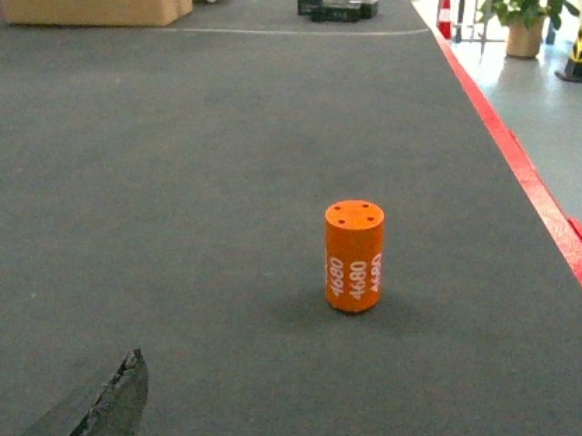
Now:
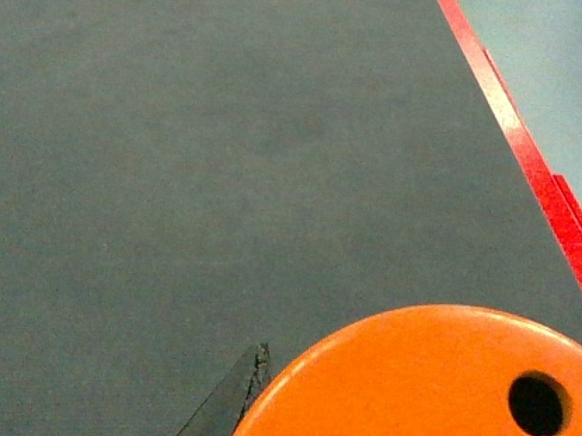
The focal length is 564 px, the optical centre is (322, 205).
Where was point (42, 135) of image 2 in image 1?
[134, 189]
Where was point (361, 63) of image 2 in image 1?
[399, 142]
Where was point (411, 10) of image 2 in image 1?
[446, 105]
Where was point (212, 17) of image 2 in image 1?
[274, 112]
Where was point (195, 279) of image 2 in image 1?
[251, 283]
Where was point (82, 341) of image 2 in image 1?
[158, 320]
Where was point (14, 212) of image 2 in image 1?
[110, 238]
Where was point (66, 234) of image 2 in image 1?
[149, 252]
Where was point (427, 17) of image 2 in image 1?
[459, 110]
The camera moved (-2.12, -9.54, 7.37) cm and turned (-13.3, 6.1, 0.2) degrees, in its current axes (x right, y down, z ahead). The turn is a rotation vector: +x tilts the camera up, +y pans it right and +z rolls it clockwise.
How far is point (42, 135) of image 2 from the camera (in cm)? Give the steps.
Match in image 1: (134, 189)
Lens distortion: small
Corrected for the turn = (134, 189) rotated by (13.3, -6.1, -0.2) degrees = (56, 52)
Shift in y = 52 - 135 = -83 px
Pixels from centre = 52 - 205 = -153 px
Depth = (focal length × move down - pixels from centre × move ahead) / shift = (564 × (-9.54) - (-153) × 7.37) / (-83) = (-5380.56 - (-1127.61)) / (-83) = -4252.95 / (-83) = 51.2 cm
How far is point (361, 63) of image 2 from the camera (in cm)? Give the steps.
Match in image 1: (399, 142)
Lens distortion: small
Corrected for the turn = (399, 142) rotated by (13.3, -6.1, -0.2) degrees = (340, 4)
Shift in y = 4 - 63 = -59 px
Pixels from centre = 4 - 205 = -201 px
Depth = (focal length × move down - pixels from centre × move ahead) / shift = (564 × (-9.54) - (-201) × 7.37) / (-59) = (-5380.56 - (-1481.37)) / (-59) = -3899.19 / (-59) = 66.1 cm
